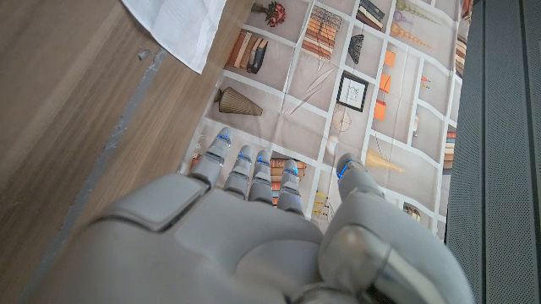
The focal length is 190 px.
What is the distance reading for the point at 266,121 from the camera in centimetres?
54.1

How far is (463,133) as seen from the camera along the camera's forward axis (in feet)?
4.40

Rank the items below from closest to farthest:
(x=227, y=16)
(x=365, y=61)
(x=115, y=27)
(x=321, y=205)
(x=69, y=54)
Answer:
(x=69, y=54) < (x=115, y=27) < (x=227, y=16) < (x=321, y=205) < (x=365, y=61)

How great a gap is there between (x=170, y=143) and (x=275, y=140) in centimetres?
26.9

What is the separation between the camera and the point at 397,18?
70.5cm

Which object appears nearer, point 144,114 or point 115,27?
point 115,27

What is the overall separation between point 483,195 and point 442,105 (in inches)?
33.89

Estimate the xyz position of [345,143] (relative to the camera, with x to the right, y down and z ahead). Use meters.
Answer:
(0.223, -0.045, 0.586)

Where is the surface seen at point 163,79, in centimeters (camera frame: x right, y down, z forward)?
(-16.0, -10.6, 27.2)

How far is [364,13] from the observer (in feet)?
2.22

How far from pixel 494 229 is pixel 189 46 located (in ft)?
5.34

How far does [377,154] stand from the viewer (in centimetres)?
60.6

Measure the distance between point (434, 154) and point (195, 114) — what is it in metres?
0.79

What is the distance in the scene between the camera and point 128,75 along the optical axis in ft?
0.67

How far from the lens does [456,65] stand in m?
0.74

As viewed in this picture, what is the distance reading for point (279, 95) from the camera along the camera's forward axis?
561mm

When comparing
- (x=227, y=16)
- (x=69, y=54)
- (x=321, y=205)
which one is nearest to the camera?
(x=69, y=54)

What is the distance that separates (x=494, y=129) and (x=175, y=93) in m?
1.78

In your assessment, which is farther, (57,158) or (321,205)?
(321,205)

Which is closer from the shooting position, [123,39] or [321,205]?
[123,39]

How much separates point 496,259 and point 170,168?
1.59 meters

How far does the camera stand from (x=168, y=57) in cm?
26.6

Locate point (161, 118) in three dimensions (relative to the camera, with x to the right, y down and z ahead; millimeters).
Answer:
(-182, -60, 303)
